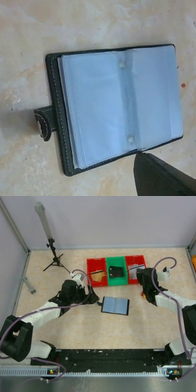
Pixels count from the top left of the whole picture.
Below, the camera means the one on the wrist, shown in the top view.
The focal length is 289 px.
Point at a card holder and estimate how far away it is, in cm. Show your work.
Position in the image: (118, 106)
Opposite edges: (102, 50), (113, 161)
Apparent size = sqrt((113 - 102)**2 + (161 - 50)**2) = 112 px
Physical size ~ 10.1 cm
Distance = focal length * physical size / apparent size = 289 * 10.1 / 112 = 26.1 cm
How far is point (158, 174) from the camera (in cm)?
12.0
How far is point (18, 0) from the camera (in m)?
0.223
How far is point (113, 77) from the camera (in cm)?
26.3
